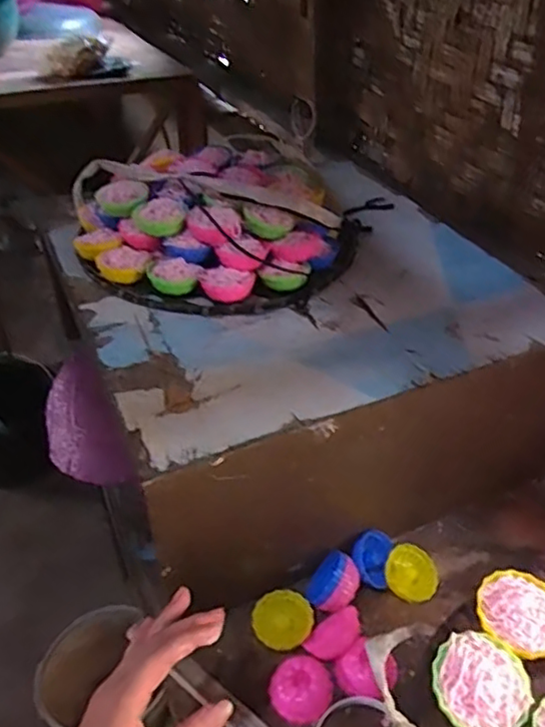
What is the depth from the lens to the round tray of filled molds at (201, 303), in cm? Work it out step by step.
Edge pixels: (71, 192), (355, 260)
Actual size across the view ≈ 36.7 cm
Size in the image = √((355 - 71)² + (260 - 192)²) = 292 px
Focal length ≈ 620 px
Distance from the camera = focal length × actual size / size in the image = 620 × 36.7 / 292 = 77.9 cm
